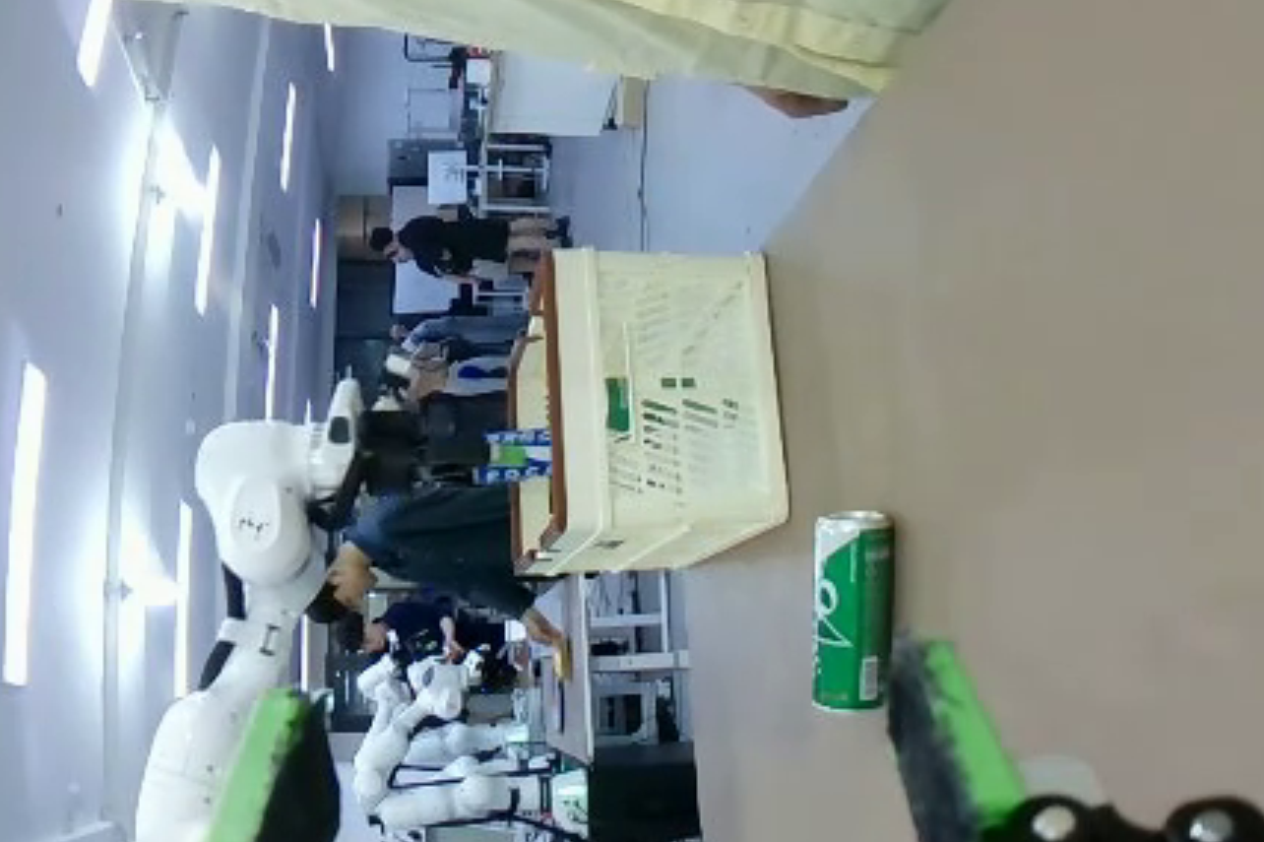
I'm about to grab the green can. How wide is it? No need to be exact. 5 cm
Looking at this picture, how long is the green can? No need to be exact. 13 cm
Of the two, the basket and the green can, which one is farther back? The basket
